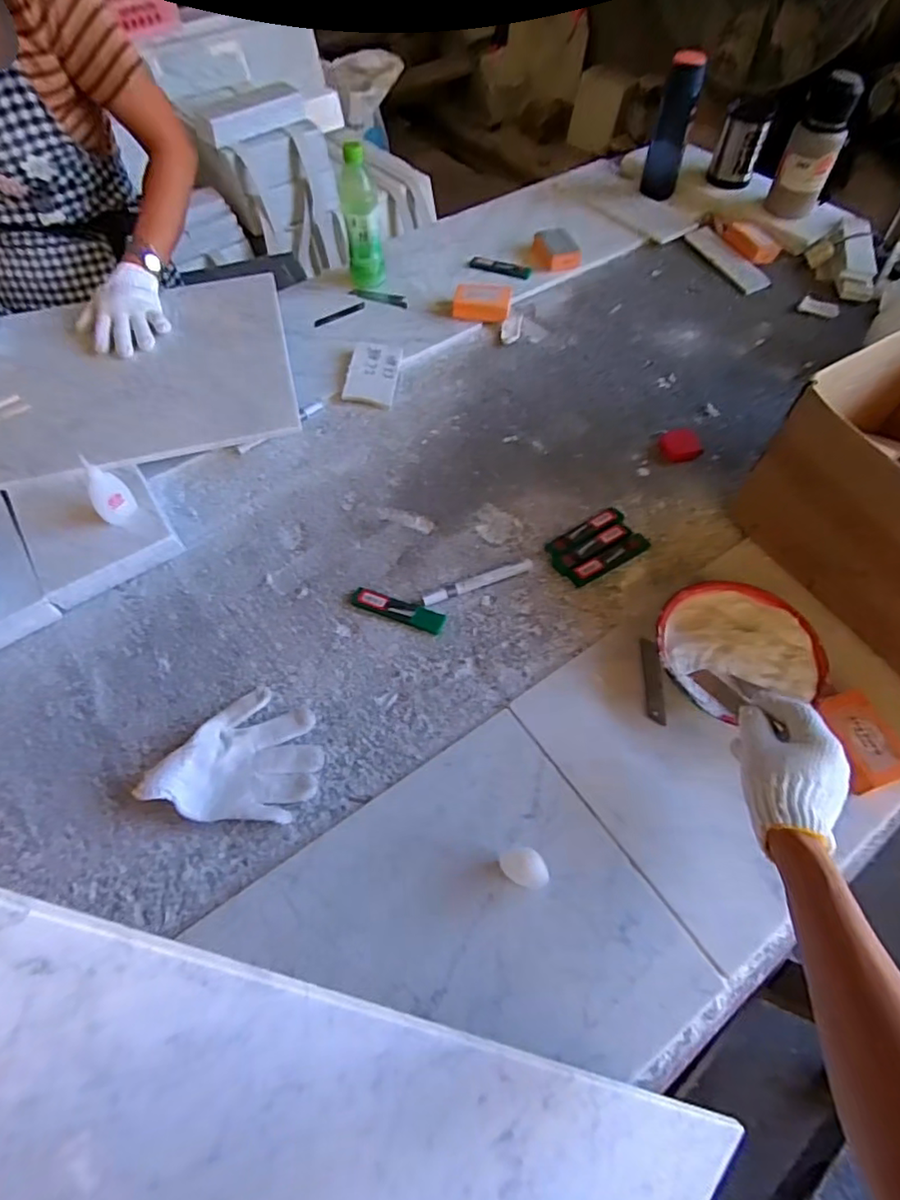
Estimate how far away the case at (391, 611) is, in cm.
70.2
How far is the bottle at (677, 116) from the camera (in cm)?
114.7
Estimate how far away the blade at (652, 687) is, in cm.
64.9
